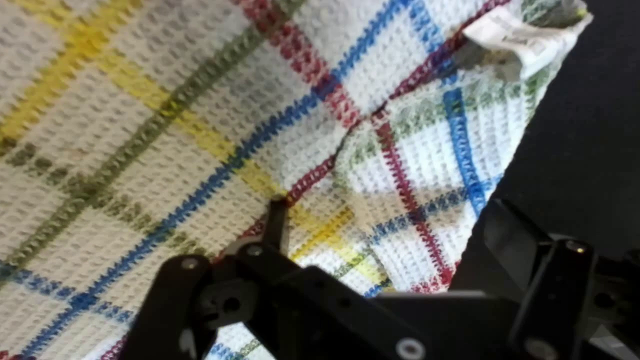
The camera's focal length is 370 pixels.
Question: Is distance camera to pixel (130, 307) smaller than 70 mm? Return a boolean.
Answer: False

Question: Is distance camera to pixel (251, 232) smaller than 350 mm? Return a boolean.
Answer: True

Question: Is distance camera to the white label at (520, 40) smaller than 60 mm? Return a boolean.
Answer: False

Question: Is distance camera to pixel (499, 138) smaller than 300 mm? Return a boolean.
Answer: True

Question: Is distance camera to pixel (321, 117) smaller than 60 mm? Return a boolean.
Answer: False

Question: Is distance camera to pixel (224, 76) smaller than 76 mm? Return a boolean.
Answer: False

